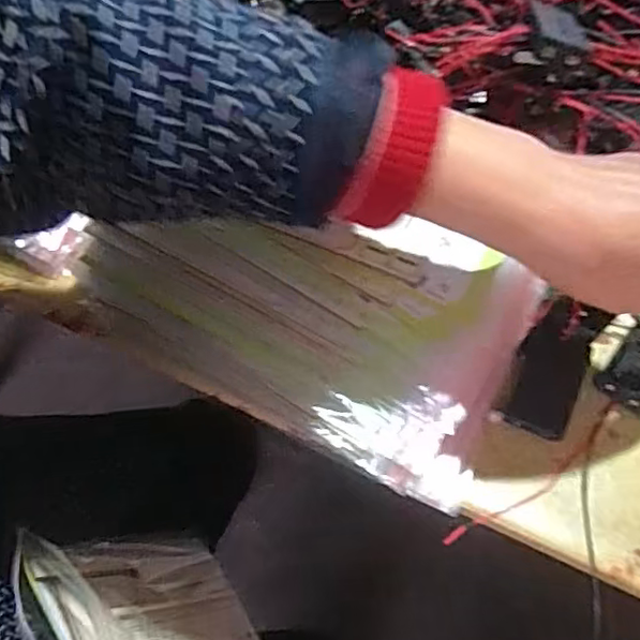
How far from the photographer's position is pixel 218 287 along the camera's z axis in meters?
0.37

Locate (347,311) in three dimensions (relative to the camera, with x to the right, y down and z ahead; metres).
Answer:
(0.013, -0.005, 0.348)

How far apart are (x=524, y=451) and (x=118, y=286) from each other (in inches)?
10.25

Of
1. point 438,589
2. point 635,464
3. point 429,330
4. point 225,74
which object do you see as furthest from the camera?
point 438,589

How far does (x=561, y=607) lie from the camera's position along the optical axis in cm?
99.9

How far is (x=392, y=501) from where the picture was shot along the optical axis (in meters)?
1.07

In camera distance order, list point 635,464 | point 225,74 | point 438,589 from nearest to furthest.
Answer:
point 225,74 → point 635,464 → point 438,589

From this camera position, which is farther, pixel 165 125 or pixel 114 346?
pixel 114 346

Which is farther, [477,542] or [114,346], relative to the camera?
[477,542]

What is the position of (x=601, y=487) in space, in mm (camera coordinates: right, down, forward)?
(153, 93, 376)

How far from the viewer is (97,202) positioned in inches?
10.93

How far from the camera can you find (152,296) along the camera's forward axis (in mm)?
383

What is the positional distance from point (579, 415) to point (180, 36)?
30.4 cm

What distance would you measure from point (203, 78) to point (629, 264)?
0.20 m

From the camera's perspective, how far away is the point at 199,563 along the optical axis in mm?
563

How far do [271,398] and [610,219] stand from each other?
19.3 cm

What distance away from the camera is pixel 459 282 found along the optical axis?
1.177ft

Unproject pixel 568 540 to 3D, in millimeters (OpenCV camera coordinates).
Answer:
(130, 117, 359)

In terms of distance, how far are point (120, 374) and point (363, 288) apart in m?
0.92

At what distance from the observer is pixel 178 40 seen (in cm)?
25.4

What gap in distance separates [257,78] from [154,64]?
0.136 ft

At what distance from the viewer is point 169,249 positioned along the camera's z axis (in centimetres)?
37.0
